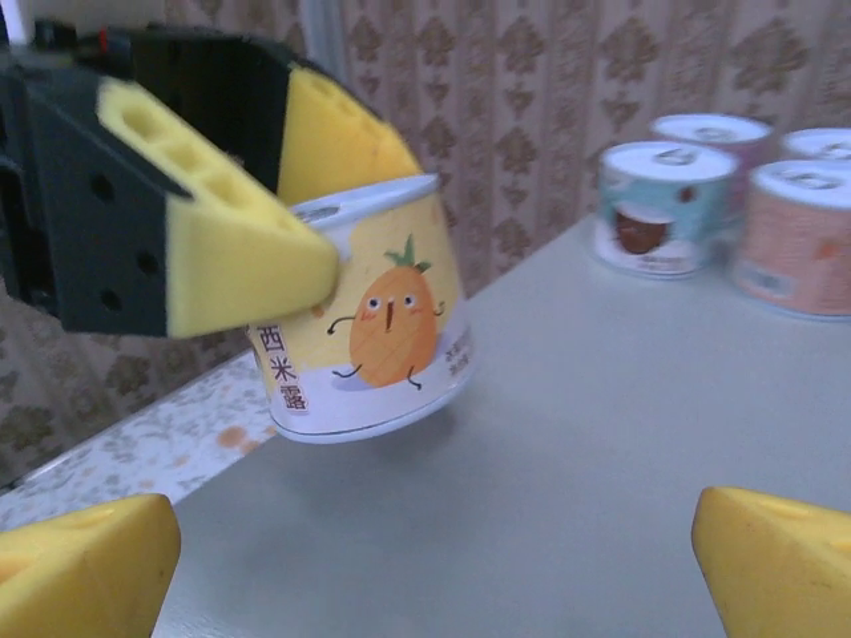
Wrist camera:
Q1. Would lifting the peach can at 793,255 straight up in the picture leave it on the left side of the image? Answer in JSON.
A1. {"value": "no"}

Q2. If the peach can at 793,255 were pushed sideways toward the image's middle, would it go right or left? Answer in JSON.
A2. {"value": "left"}

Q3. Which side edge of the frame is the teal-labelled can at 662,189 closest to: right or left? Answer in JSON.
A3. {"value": "right"}

